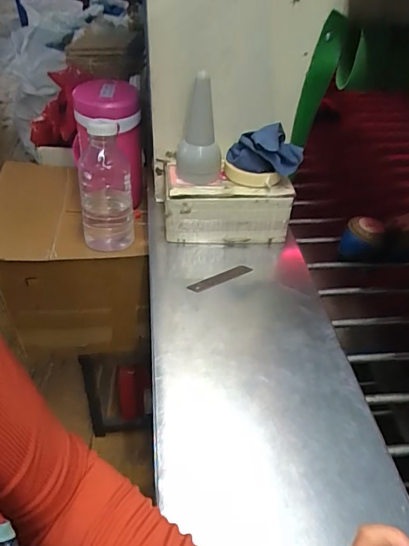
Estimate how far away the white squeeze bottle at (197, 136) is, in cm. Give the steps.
Edge pixels: (199, 71), (198, 185)
True size ≈ 16.2 cm
Size in the image = √((199 − 198)² + (185 − 71)²) = 114 px
Focal length ≈ 420 px
Distance from the camera = focal length × true size ÷ size in the image = 420 × 16.2 ÷ 114 = 59.7 cm
